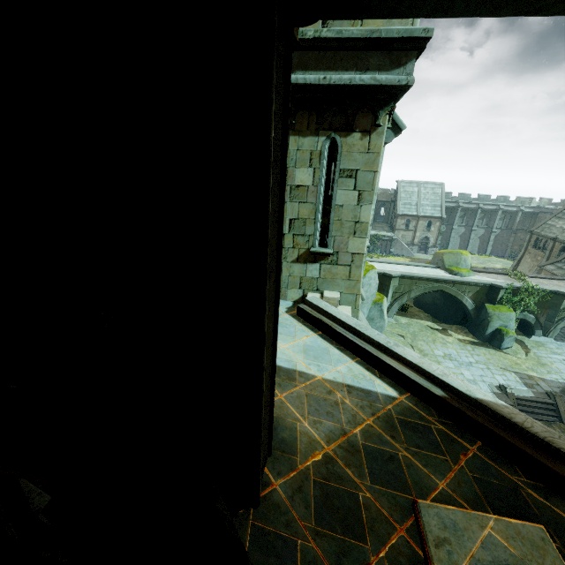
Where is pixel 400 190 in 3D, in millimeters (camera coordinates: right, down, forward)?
(23206, -18165, 55625)

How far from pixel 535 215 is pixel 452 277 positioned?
151ft

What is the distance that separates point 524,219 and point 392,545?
72364mm

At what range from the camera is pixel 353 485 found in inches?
111

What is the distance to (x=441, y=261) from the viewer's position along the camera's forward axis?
2880 cm

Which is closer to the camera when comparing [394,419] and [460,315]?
[394,419]

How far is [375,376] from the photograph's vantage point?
437 centimetres

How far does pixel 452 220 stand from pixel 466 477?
6561 centimetres

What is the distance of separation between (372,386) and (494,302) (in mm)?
27924

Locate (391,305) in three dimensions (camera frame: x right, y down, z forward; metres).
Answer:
(10.68, 2.21, 27.67)

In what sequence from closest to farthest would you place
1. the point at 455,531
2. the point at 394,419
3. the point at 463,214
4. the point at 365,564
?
the point at 365,564
the point at 455,531
the point at 394,419
the point at 463,214

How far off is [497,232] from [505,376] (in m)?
48.0

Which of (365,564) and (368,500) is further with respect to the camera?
(368,500)

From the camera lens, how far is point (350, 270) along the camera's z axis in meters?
6.25

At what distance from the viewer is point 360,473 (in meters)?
2.95

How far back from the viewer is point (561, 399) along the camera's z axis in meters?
18.9

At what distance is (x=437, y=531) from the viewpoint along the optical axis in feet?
7.91

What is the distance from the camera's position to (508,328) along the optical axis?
2527 centimetres

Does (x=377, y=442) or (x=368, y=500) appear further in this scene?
(x=377, y=442)

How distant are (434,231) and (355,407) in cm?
5958

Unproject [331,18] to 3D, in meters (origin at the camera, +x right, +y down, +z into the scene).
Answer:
(0.26, -1.39, 1.49)

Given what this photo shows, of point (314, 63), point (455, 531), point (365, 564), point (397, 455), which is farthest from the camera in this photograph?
point (314, 63)

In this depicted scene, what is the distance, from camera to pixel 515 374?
21.4 m
